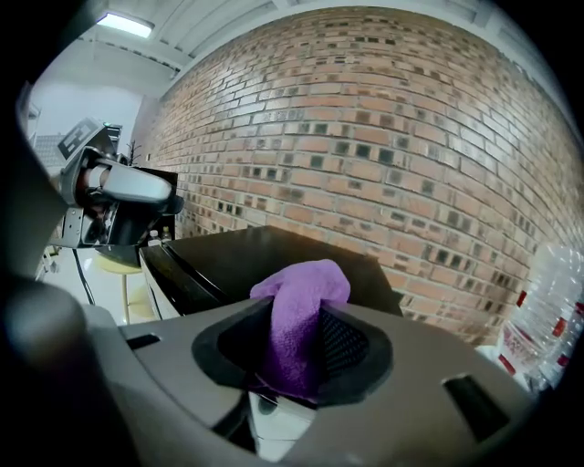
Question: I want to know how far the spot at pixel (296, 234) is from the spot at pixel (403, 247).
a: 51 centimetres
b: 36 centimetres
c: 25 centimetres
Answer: b

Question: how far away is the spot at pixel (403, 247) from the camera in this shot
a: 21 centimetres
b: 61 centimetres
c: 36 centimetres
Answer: c

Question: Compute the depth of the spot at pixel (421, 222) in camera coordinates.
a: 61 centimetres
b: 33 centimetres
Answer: b

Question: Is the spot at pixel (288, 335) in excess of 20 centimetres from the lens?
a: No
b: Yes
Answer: a

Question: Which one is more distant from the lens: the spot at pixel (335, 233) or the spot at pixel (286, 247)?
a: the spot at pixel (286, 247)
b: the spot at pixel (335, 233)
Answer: b

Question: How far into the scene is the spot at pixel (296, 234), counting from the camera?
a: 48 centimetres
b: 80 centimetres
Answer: a

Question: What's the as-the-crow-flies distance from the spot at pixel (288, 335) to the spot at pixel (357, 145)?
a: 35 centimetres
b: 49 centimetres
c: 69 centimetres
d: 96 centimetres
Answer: b

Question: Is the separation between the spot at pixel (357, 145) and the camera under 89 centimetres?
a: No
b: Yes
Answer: b

